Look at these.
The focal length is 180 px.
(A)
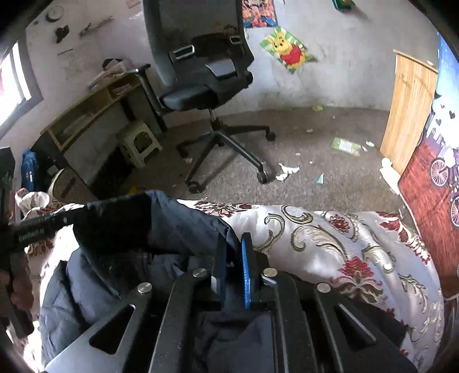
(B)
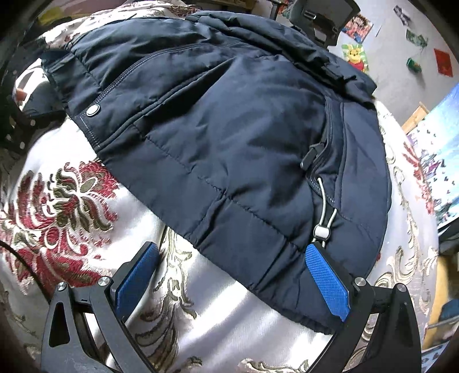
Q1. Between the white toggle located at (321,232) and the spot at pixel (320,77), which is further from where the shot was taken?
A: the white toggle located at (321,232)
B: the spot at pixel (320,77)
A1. B

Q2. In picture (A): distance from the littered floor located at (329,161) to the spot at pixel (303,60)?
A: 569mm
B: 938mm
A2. B

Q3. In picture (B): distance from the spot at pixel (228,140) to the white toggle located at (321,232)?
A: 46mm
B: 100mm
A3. B

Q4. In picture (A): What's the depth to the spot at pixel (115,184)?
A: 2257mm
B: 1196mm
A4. B

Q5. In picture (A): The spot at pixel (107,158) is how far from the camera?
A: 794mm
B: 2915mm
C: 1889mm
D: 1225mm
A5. D

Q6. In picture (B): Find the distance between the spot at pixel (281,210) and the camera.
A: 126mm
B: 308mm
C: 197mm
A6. A

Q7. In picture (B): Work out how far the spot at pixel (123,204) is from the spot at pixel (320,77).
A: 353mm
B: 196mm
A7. A

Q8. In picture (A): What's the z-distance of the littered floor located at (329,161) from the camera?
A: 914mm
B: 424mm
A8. A

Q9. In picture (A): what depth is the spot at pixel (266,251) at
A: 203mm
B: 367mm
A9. A

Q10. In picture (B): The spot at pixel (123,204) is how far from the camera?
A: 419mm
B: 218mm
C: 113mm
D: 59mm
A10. C

